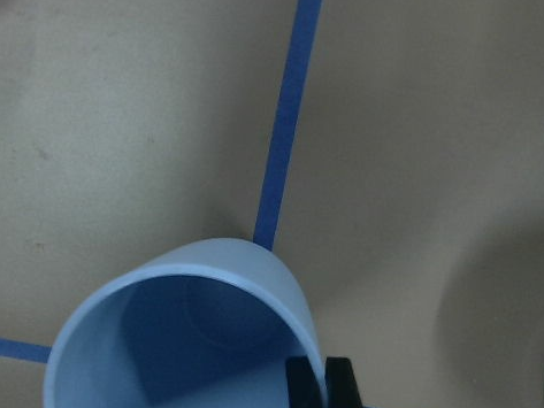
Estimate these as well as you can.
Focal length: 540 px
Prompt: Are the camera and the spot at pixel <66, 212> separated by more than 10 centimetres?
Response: Yep

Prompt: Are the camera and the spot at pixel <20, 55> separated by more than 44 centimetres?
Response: Nope

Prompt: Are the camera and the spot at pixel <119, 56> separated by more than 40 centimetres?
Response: Nope

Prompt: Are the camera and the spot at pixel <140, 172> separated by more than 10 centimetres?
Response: Yep

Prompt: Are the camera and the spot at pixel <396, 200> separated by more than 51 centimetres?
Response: Nope

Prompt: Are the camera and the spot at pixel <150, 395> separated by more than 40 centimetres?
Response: Nope

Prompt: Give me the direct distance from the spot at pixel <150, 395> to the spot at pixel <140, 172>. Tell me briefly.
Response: Just about 10.3 centimetres.

